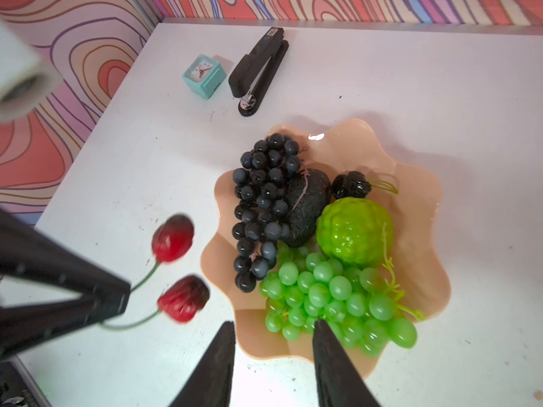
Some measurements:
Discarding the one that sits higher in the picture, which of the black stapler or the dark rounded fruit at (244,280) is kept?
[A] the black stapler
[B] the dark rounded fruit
B

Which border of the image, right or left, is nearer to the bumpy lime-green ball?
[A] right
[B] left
A

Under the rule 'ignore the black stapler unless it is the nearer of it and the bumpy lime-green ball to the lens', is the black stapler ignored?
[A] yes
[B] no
A

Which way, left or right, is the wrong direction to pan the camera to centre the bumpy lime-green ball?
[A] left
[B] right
A

